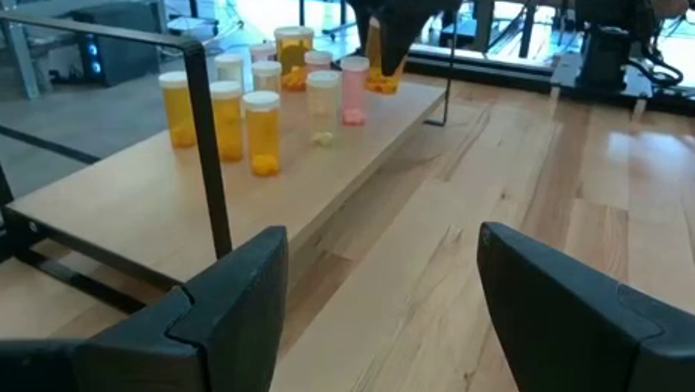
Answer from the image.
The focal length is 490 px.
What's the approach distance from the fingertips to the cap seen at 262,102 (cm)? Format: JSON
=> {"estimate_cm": 26.4}
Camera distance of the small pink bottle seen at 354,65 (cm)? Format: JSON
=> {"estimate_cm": 44.7}
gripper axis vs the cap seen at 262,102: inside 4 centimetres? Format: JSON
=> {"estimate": false}
